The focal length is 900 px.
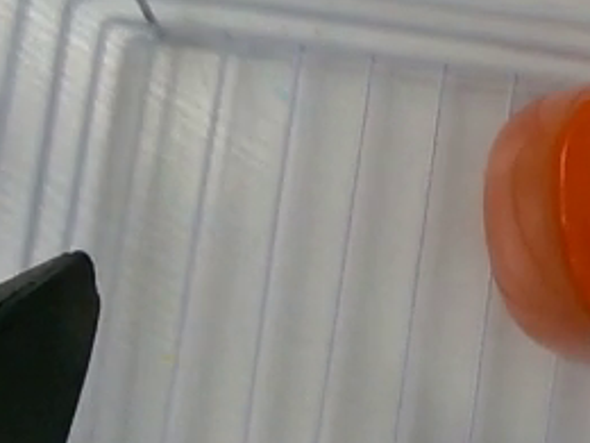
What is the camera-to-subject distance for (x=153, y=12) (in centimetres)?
38.5

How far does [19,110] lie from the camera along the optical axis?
0.39 metres

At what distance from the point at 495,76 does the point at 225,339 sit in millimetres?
160

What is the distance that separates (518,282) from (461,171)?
67 millimetres

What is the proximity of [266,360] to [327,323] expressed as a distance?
0.098 ft

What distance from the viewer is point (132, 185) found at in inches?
15.19

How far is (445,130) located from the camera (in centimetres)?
37.6

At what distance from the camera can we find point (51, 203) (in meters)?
0.39

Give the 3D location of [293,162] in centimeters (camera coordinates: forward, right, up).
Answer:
(38.1, 0.0, 2.5)

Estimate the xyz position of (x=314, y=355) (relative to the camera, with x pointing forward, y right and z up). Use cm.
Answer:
(38.0, 0.9, -5.6)

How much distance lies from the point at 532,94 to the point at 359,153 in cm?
7.8

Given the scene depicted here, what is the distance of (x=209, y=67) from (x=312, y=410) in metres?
0.15

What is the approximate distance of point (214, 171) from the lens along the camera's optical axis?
0.38 metres

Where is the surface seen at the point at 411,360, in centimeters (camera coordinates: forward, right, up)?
(37.7, 5.0, -5.8)

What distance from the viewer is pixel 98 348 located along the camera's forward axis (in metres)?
0.39

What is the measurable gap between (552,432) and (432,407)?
52mm

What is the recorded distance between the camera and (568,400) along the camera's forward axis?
1.220 feet

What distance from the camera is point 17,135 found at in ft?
1.28
